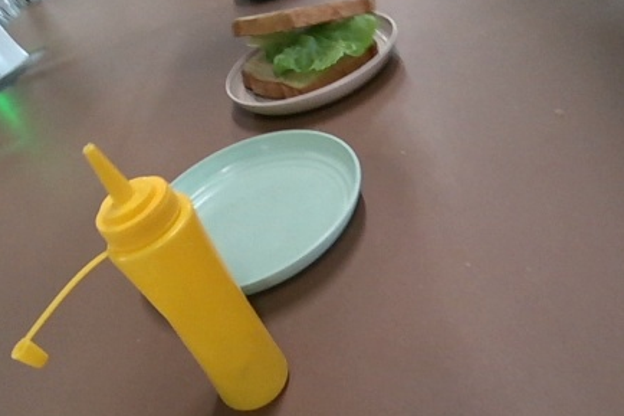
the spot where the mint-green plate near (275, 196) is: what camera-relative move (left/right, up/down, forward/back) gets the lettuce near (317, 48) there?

Left: 3.9 centimetres, down: 16.8 centimetres, back: 9.8 centimetres

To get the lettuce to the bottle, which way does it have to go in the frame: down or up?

Down

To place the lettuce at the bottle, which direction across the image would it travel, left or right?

Left

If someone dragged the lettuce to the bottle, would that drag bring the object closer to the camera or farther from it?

Closer

